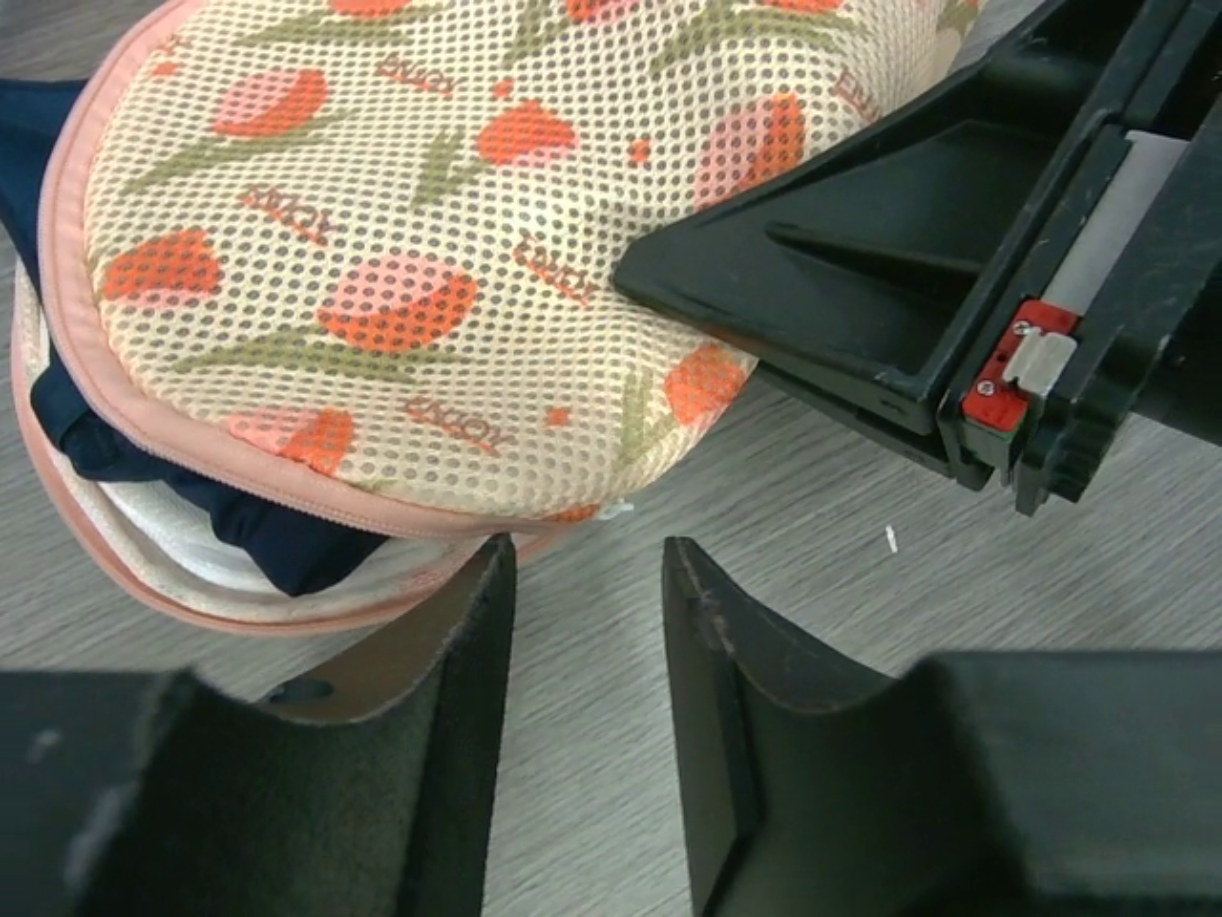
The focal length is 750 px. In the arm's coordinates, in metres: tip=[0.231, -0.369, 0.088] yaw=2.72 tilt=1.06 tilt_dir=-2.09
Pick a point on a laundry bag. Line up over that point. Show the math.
Laundry bag: pixel (329, 348)
Where the gripper would land: (557, 566)
Gap right in the image ≈ -0.055 m
Gap up in the image ≈ 0.043 m
Image right, in the arm's axes = (cos(yaw), sin(yaw)) = (cos(2.72), sin(2.72)) = (-0.912, 0.409)
Image up, in the arm's axes = (-sin(yaw), cos(yaw)) = (-0.409, -0.912)
Move = gap right × image right + gap up × image up = -0.055 × (-0.912, 0.409) + 0.043 × (-0.409, -0.912) = (0.033, -0.062) m
Target = tip + move = (0.231, -0.369) + (0.033, -0.062) = (0.264, -0.431) m
Distance to move = √(0.033² + (-0.062)²) = 0.070 m
Lined up before the move (within 0.02 m)? 0.070 ≥ 0.02, so no
